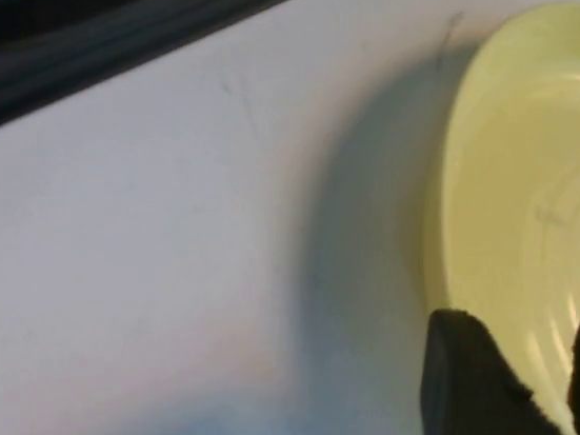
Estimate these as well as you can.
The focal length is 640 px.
Question: Point (486, 362): more than 0.04m from the lens or not?
Answer: yes

Question: What distance is point (460, 321) from the camera at (m)? Digits only.
Answer: 0.113

Question: From where the camera stands, is point (478, 349) or point (187, 388) closer?
Answer: point (478, 349)

Question: depth from camera for point (91, 368)
Give it in m. Digits only.
Answer: 0.131

Question: What distance separates point (187, 388) from point (460, 321) (m)? Digits only.
Answer: 0.060

Question: Please tell me the depth of point (85, 284) as seen from the camera. Give it in m. Digits only.
Answer: 0.136

Question: point (443, 331) further than 0.3m from cam
Answer: no

